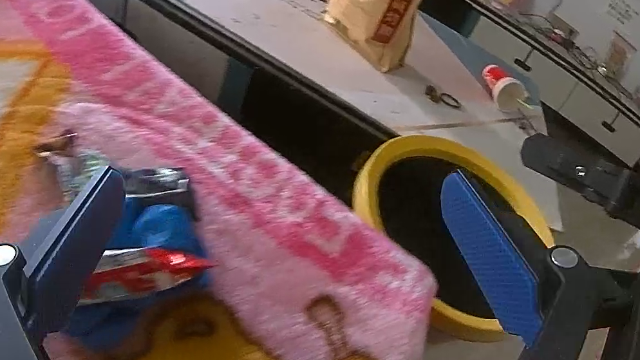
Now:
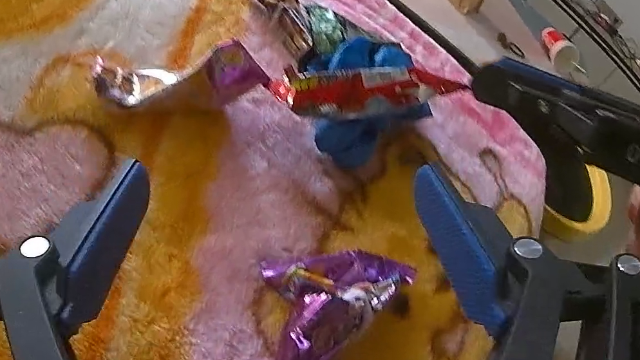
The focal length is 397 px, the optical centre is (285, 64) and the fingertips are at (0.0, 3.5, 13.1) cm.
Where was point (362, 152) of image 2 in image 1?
[113, 333]
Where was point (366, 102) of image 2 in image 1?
[100, 288]
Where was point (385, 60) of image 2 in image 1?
[146, 226]
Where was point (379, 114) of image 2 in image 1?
[119, 299]
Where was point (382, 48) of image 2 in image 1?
[150, 207]
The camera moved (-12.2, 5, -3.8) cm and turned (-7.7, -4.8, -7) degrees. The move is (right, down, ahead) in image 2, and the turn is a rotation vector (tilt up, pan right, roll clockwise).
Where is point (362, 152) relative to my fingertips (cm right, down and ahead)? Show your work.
Same point in image 1: (113, 333)
Lens distortion: too large to triangulate
Estimated depth ≈ 19.9 cm
Right of the camera ≈ 4.0 cm
Down from the camera ≈ 4.6 cm
From the fingertips = (right, down, depth) - fingertips = (4.0, 4.6, 19.9) - (0.0, 3.5, 13.1) = (4.0, 1.1, 6.8) cm
Would the fingertips close on that exact spot? no
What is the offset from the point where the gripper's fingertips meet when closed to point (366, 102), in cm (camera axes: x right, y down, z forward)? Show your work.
Same point in image 1: (100, 288)
Lens distortion: too large to triangulate
Estimated depth ≈ 19.6 cm
Right of the camera = (x - centre x) × depth / focal length = (366 - 285) × 19.6 / 397 = 4.0 cm
Down from the camera = (y - centre y) × depth / focal length = (102 - 64) × 19.6 / 397 = 1.9 cm
From the fingertips = (right, down, depth) - fingertips = (4.0, 1.9, 19.6) - (0.0, 3.5, 13.1) = (4.0, -1.6, 6.5) cm
Would the fingertips close on that exact spot? no
